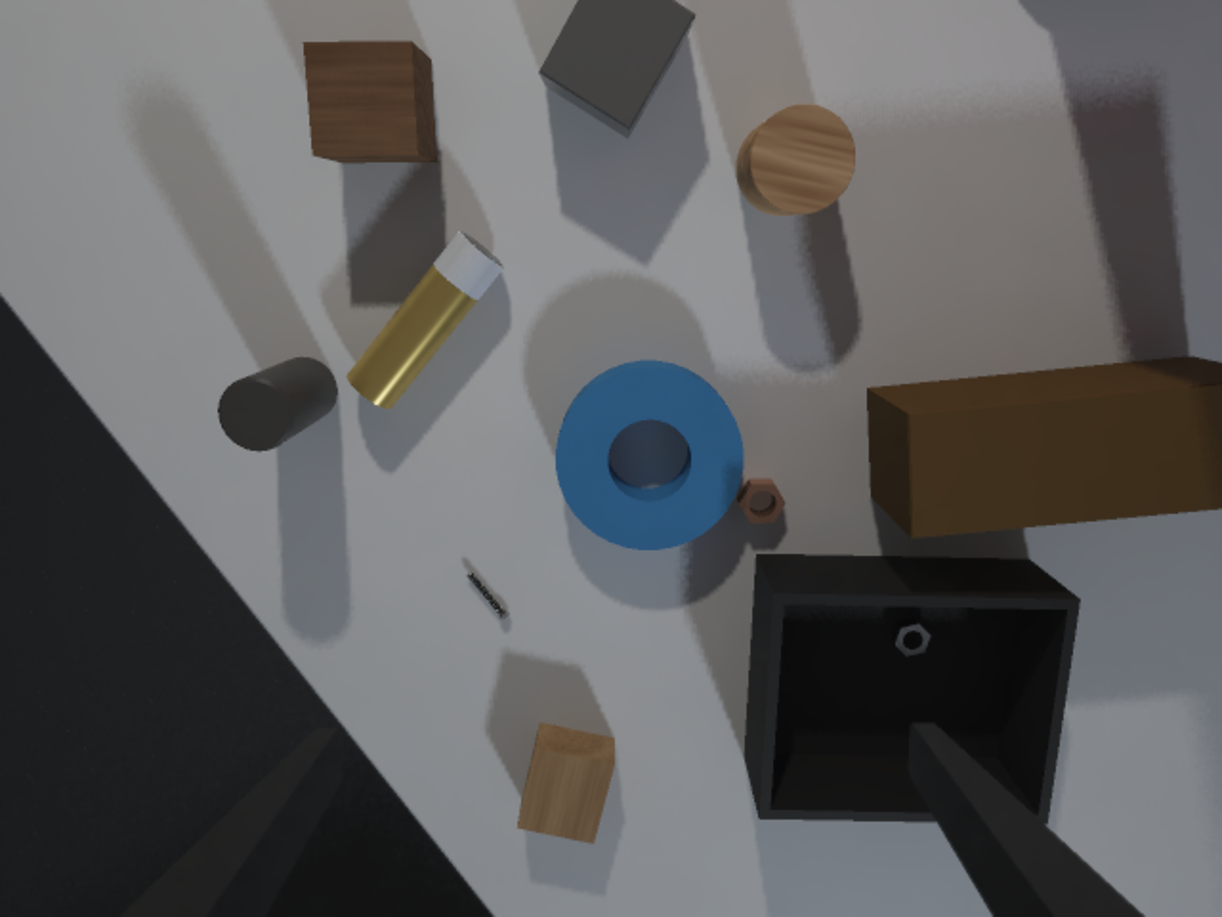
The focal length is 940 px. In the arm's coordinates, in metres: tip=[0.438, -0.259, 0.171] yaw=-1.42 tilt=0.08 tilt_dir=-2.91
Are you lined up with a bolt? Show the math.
Bolt: at (489, 598)
Spot straight below the gripper: (617, 428)
Error right in the picture: about -0.053 m
Error up in the picture: about -0.071 m
Picture right, in the arm's axes = (cos(yaw), sin(yaw)) = (cos(-1.42), sin(-1.42)) = (0.150, -0.989)
Picture up, in the arm's axes = (-sin(yaw), cos(yaw)) = (0.989, 0.150)
Move = error right * picture right + error up * picture up = -0.053 * (0.150, -0.989) + (-0.071) * (0.989, 0.150) = (-0.078, 0.042) m
Goal = tip + move = (0.438, -0.259) + (-0.078, 0.042) = (0.360, -0.217) m
Length of the move = sqrt((-0.078)^2 + 0.042^2) = 0.089 m
Lined up (within 0.02 m)? 0.089 >= 0.02, so no
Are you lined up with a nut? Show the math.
Nut: at (770, 511)
Spot straight below the gripper: (617, 428)
Error right in the picture: about 0.061 m
Error up in the picture: about -0.033 m
Picture right, in the arm's axes = (cos(yaw), sin(yaw)) = (cos(-1.42), sin(-1.42)) = (0.150, -0.989)
Picture up, in the arm's axes = (-sin(yaw), cos(yaw)) = (0.989, 0.150)
Move = error right * picture right + error up * picture up = 0.061 * (0.150, -0.989) + (-0.033) * (0.989, 0.150) = (-0.023, -0.065) m
Goal = tip + move = (0.438, -0.259) + (-0.023, -0.065) = (0.415, -0.324) m
Length of the move = sqrt((-0.023)^2 + (-0.065)^2) = 0.069 m
Lined up (within 0.02 m)? 0.069 >= 0.02, so no
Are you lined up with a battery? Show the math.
Battery: at (424, 321)
Spot straight below the gripper: (617, 428)
Error right in the picture: about -0.070 m
Error up in the picture: about 0.044 m
Picture right, in the arm's axes = (cos(yaw), sin(yaw)) = (cos(-1.42), sin(-1.42)) = (0.150, -0.989)
Picture up, in the arm's axes = (-sin(yaw), cos(yaw)) = (0.989, 0.150)
Move = error right * picture right + error up * picture up = -0.070 * (0.150, -0.989) + 0.044 * (0.989, 0.150) = (0.033, 0.076) m
Goal = tip + move = (0.438, -0.259) + (0.033, 0.076) = (0.471, -0.183) m
Length of the move = sqrt(0.033^2 + 0.076^2) = 0.083 m
Lined up (within 0.02 m)? 0.083 >= 0.02, so no
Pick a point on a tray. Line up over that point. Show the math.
Tray: at (884, 688)
Spot straight below the gripper: (617, 428)
Error right in the picture: about 0.112 m
Error up in the picture: about -0.113 m
Picture right, in the arm's axes = (cos(yaw), sin(yaw)) = (cos(-1.42), sin(-1.42)) = (0.150, -0.989)
Picture up, in the arm's axes = (-sin(yaw), cos(yaw)) = (0.989, 0.150)
Move = error right * picture right + error up * picture up = 0.112 * (0.150, -0.989) + (-0.113) * (0.989, 0.150) = (-0.095, -0.128) m
Goal = tip + move = (0.438, -0.259) + (-0.095, -0.128) = (0.343, -0.387) m
Length of the move = sqrt((-0.095)^2 + (-0.128)^2) = 0.159 m
Lined up already (within 0.02 m)? 0.159 >= 0.02, so no
